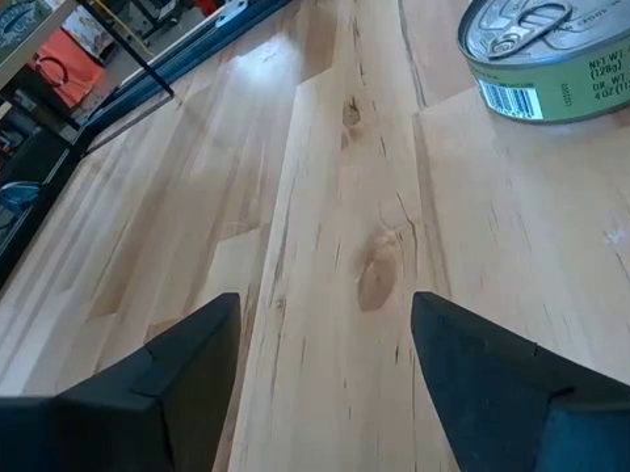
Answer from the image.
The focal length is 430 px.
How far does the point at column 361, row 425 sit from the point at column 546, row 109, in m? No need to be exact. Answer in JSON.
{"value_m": 0.14}

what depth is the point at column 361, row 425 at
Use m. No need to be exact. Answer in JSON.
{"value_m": 0.15}

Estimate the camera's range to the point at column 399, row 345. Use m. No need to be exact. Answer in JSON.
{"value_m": 0.16}

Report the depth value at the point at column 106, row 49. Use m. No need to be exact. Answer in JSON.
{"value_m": 4.76}

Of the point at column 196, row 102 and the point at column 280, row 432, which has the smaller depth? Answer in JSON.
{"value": "point at column 280, row 432"}

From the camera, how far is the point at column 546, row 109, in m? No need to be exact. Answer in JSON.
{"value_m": 0.17}

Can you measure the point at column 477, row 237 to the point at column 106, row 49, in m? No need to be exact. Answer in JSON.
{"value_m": 5.65}

